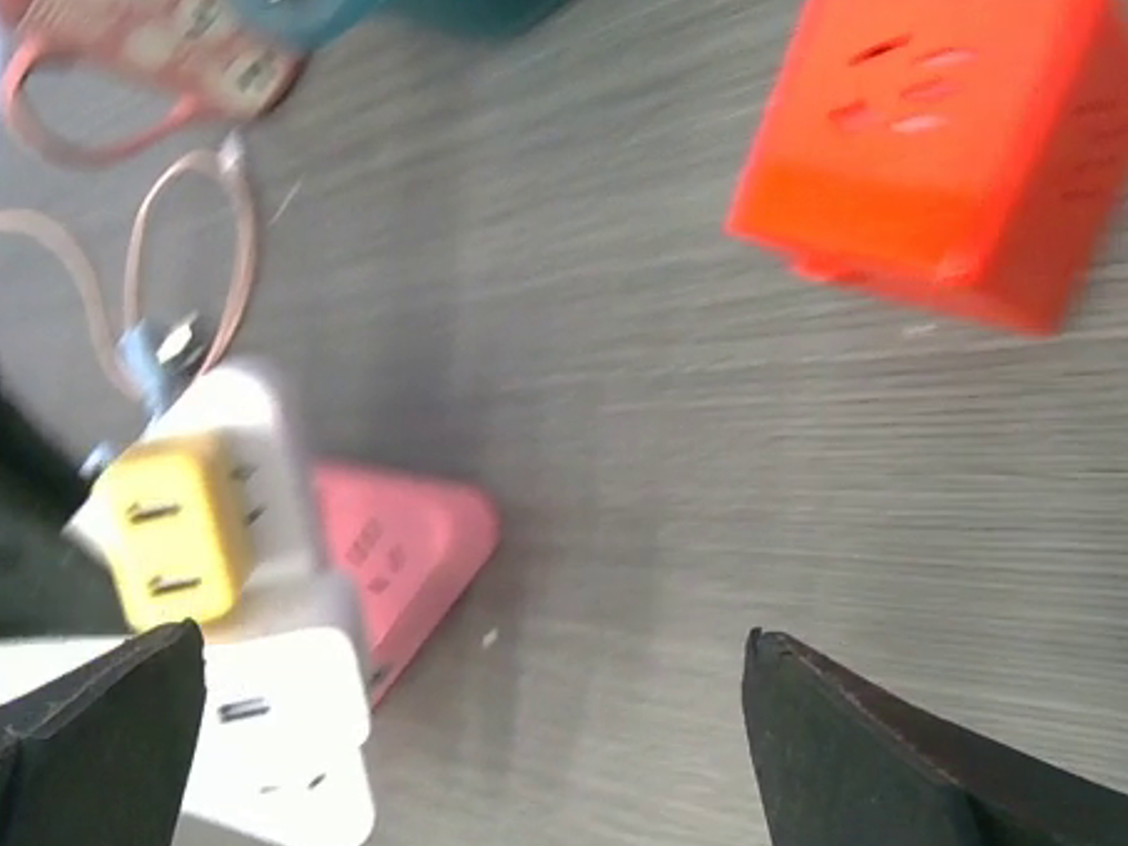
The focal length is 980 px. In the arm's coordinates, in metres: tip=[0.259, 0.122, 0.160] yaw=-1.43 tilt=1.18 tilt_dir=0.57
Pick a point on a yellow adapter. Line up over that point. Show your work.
Yellow adapter: pixel (185, 548)
Going straight down, the gripper lands at: (872, 646)
Gap right in the picture ≈ -0.097 m
Gap up in the picture ≈ 0.021 m
Picture right, in the arm's axes = (cos(yaw), sin(yaw)) = (cos(-1.43), sin(-1.43)) = (0.140, -0.990)
Picture up, in the arm's axes = (-sin(yaw), cos(yaw)) = (0.990, 0.140)
Move = gap right · picture right + gap up · picture up = -0.097 · (0.140, -0.990) + 0.021 · (0.990, 0.140) = (0.007, 0.099) m
Target = tip + move = (0.259, 0.122) + (0.007, 0.099) = (0.266, 0.221) m
Distance to move = √(0.007² + 0.099²) = 0.099 m
Lined up already (within 0.02 m)? 0.099 ≥ 0.02, so no
